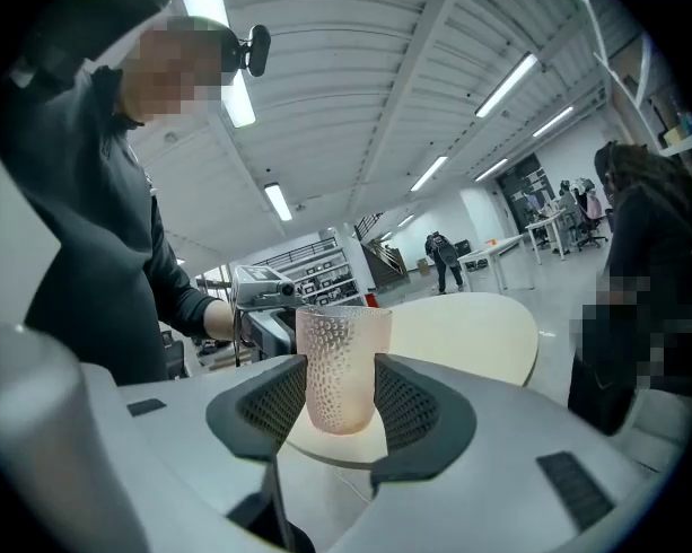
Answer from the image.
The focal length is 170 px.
Q1. Along the viewing direction, how far away is the spot at (415, 161) (cm)? A rough figure will do. Number only.
A1. 307

Q2. Guess how far the spot at (406, 145) is from the lens. (Unit: cm) A rough figure will do. Number only.
A2. 245

Q3. is the spot at (183, 233) closer than 440 centimeters to the camera
True or false?
A3. True

Q4. So how far away from us is the spot at (343, 224) in this picture (cm)? A rough figure will do. Number only.
A4. 451

Q5. How far away does the spot at (290, 169) sit from the point where this was shot (cm)? A rough figure will do. Number only.
A5. 222

Q6. I'd like to know which is nearer the camera: the spot at (436, 142) or the spot at (469, 159).
A6. spot at (436, 142)

Q7. How far apart, point to point, are the spot at (406, 145) and the spot at (415, 161) (cm)? A rough figure will do. Number only.
A7. 76

